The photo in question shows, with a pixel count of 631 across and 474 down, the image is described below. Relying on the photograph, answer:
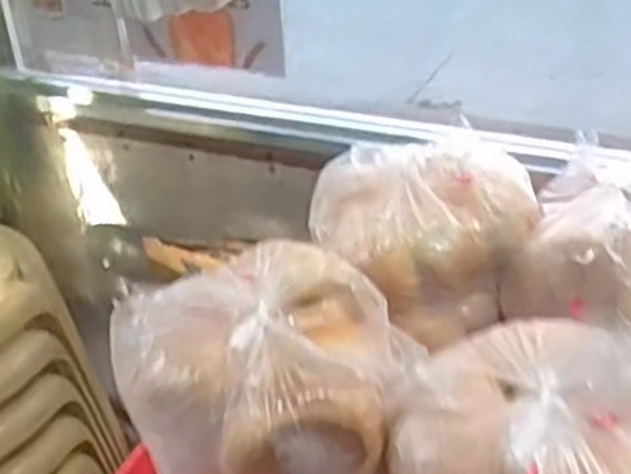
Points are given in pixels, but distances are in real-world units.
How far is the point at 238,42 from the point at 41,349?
47.7 centimetres

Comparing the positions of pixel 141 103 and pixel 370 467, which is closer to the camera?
pixel 370 467

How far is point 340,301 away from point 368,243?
0.077m

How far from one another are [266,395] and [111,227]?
0.784 metres

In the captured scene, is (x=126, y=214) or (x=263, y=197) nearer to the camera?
(x=263, y=197)

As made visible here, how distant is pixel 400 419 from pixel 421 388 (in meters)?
0.033

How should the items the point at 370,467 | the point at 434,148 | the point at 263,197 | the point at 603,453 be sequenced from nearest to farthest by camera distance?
the point at 603,453 → the point at 370,467 → the point at 434,148 → the point at 263,197

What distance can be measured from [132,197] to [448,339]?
62.2 cm

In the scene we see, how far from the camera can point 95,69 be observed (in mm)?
1226

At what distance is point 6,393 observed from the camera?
110.2cm

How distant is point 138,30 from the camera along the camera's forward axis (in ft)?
3.752

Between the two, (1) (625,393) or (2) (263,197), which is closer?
(1) (625,393)

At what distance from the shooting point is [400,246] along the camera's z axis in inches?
29.56

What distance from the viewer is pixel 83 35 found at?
46.45 inches

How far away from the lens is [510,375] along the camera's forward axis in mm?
573

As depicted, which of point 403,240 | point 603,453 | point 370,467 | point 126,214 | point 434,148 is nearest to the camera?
point 603,453

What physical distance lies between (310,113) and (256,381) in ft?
1.963

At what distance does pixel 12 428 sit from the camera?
1.126 meters

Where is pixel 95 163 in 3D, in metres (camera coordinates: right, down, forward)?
(-0.308, -0.102, 1.237)

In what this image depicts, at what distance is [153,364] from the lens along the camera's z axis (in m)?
0.615

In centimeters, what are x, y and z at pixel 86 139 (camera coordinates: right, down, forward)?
(-31.4, -13.3, 121.6)

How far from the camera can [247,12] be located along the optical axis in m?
1.069

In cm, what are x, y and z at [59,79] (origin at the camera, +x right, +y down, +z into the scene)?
(-35.2, -21.6, 122.8)
